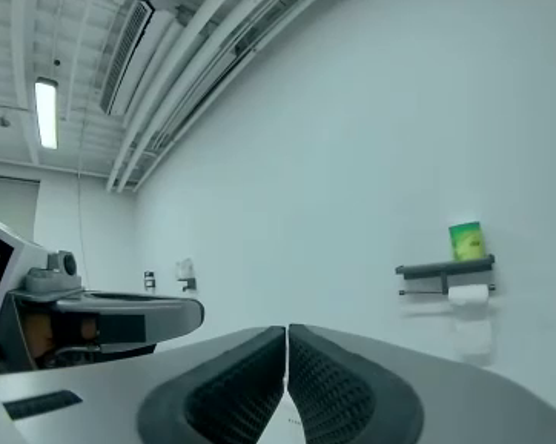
Of the spot at pixel (x=327, y=129) and the spot at pixel (x=284, y=5), the camera is closer to the spot at pixel (x=327, y=129).
Of the two, the spot at pixel (x=143, y=79) and the spot at pixel (x=360, y=40), the one nearest the camera is the spot at pixel (x=360, y=40).
Relative to the spot at pixel (x=455, y=358), the spot at pixel (x=99, y=198) is further back by 2.535 m.
The depth of the spot at pixel (x=232, y=211) is 1.457 m.
As the crow flies, the spot at pixel (x=284, y=5) to the spot at pixel (x=327, y=129) is 1.022 m.
